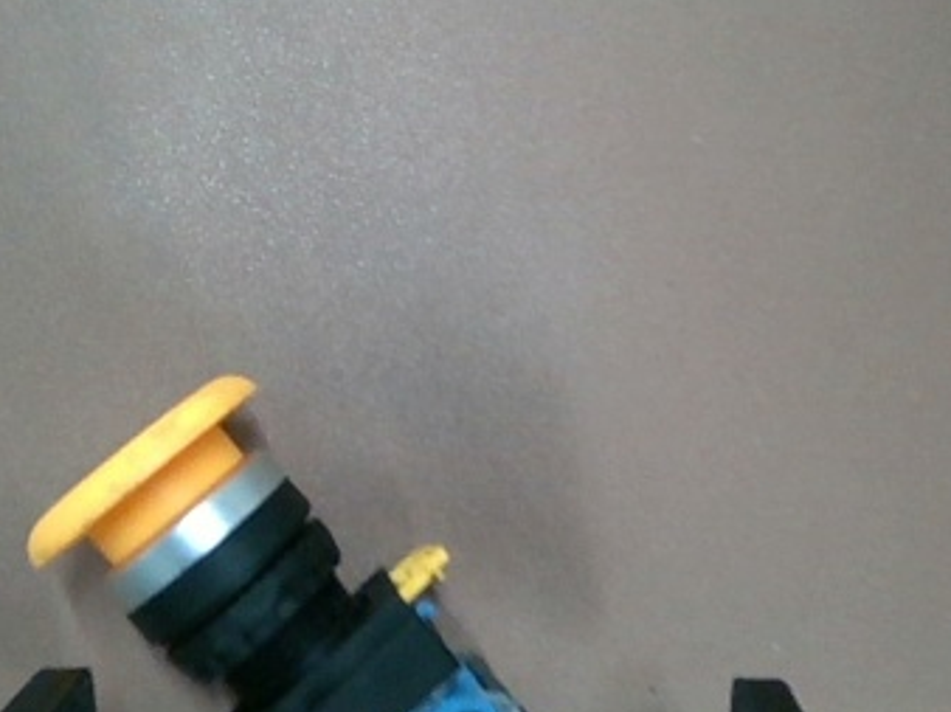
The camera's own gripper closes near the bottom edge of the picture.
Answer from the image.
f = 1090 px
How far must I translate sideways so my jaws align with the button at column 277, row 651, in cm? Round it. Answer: 2 cm left
